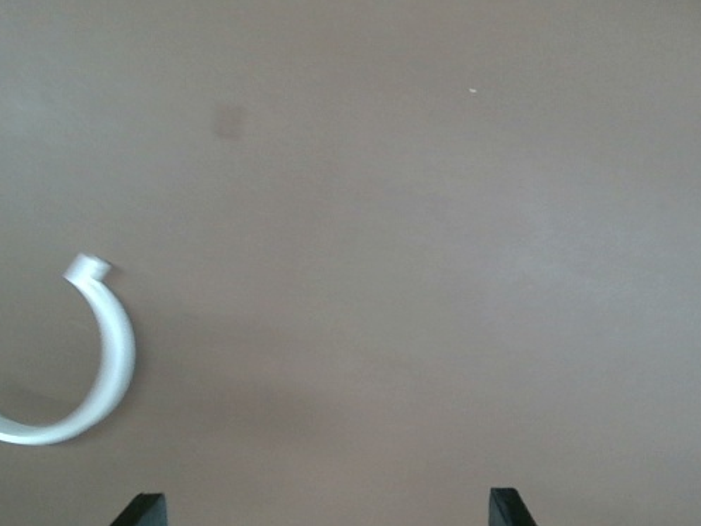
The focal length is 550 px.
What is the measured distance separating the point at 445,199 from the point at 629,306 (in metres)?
0.19

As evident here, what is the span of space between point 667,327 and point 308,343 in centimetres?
32.6

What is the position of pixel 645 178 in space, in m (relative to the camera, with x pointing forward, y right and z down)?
(0.485, 0.264, -0.076)

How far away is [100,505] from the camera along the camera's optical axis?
0.48 metres

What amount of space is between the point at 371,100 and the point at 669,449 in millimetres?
416

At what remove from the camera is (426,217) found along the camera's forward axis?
0.49 meters

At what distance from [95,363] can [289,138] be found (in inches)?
10.36

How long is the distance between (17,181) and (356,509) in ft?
1.37

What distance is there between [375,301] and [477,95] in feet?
0.66

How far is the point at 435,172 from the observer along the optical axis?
486 mm

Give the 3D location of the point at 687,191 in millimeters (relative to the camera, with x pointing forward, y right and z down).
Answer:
(484, 303, -65)

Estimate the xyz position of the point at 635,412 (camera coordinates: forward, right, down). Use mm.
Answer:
(483, 261, 137)

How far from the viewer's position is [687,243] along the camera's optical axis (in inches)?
19.05

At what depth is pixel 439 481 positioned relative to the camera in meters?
0.48

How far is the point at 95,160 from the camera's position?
1.599 ft

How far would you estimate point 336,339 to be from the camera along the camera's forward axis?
48.5 cm

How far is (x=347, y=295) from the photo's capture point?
1.592 ft

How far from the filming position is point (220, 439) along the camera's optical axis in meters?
0.48
